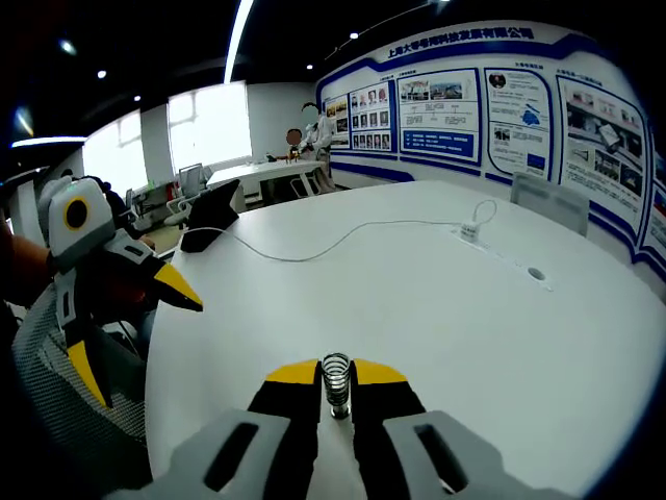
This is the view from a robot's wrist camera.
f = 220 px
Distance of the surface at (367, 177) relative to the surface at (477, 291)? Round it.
Around 354 cm
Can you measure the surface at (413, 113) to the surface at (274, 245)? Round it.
Around 270 cm
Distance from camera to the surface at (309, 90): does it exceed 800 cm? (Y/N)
N
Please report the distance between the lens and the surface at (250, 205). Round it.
Around 369 cm
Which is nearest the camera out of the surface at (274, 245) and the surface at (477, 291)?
The surface at (477, 291)
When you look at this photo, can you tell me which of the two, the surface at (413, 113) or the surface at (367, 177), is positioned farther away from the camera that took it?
The surface at (367, 177)
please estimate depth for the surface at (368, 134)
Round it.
Around 306 cm
